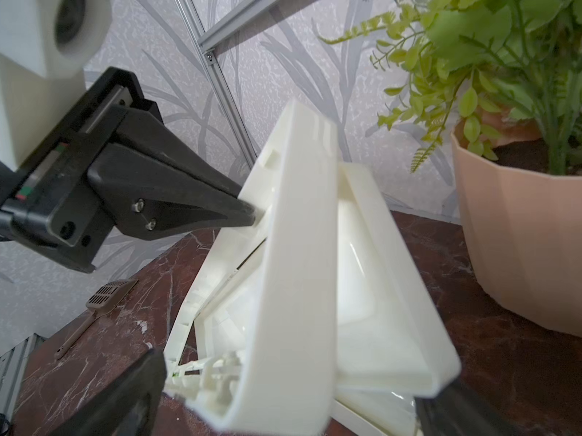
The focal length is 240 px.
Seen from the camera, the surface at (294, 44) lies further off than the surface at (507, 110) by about 0.25 m.
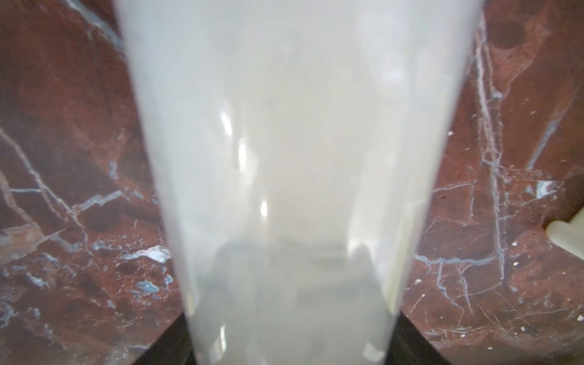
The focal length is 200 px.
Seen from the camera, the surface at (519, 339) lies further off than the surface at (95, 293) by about 0.04 m.
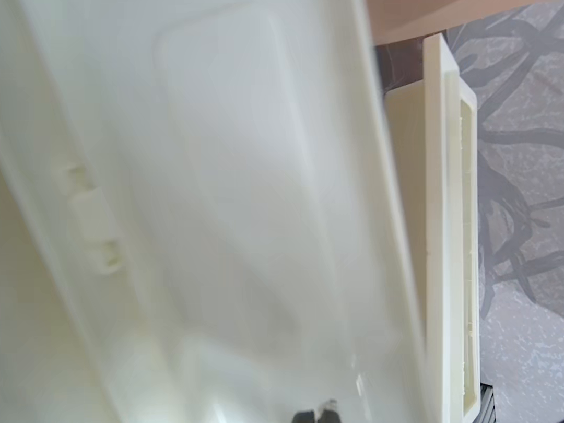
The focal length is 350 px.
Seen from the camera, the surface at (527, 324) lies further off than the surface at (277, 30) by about 0.55 m.
